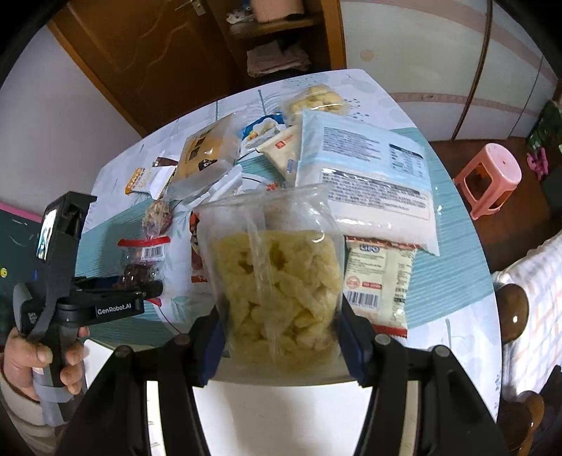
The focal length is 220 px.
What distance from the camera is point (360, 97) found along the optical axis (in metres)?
0.261

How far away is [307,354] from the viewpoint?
0.094 m

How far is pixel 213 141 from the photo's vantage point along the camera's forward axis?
217 millimetres

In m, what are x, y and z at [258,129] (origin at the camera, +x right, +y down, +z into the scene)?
(-0.029, -0.138, 0.240)

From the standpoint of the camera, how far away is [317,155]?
0.167 metres

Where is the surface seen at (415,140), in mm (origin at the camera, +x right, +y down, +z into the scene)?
(172, -130, 216)

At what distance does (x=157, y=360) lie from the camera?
0.212ft

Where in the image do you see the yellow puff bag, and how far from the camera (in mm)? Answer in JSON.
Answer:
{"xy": [278, 281], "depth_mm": 91}

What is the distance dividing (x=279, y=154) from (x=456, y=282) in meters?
0.219

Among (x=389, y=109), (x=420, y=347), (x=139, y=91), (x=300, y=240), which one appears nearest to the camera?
(x=300, y=240)

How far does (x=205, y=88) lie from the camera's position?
1.052 metres

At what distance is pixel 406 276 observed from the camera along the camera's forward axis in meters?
0.156

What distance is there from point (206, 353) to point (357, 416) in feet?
0.527

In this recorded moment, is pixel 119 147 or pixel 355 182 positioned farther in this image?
pixel 119 147

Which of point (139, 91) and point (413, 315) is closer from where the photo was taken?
point (413, 315)

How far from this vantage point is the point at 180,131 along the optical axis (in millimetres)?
328

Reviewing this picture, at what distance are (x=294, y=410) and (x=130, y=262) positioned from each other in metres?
0.271

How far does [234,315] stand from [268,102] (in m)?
0.331
